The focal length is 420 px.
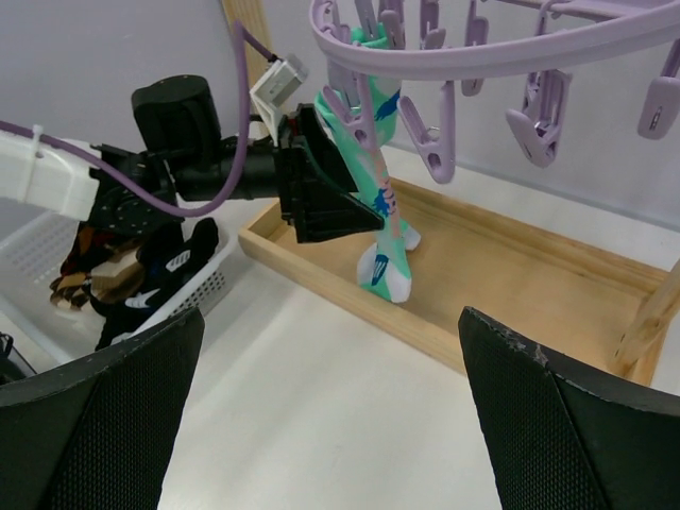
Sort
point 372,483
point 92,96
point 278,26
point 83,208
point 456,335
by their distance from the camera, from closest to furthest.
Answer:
point 83,208
point 372,483
point 456,335
point 92,96
point 278,26

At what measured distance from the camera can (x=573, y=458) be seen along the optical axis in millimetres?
80

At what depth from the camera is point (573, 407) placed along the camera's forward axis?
80 mm

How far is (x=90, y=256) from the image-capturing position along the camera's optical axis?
59.8cm

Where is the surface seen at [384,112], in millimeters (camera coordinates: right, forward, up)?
(34, 319, 113)

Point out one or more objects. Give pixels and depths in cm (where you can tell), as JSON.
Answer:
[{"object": "hanger", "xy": [478, 53]}, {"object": "sock", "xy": [372, 181], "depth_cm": 37.5}]

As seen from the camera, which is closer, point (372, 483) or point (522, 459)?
point (522, 459)

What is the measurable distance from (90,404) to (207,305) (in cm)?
55.1

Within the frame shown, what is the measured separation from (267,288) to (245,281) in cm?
4.1

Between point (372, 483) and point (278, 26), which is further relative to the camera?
point (278, 26)

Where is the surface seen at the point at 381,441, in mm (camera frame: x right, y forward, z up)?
(48, 473, -209)

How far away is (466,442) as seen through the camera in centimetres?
46.1

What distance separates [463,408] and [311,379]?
0.189 metres

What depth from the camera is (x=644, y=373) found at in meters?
0.435

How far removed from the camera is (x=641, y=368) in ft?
1.439

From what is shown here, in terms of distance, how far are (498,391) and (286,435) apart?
42.7cm

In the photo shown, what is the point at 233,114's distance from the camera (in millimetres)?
1028

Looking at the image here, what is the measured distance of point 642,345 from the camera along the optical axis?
42.9 cm
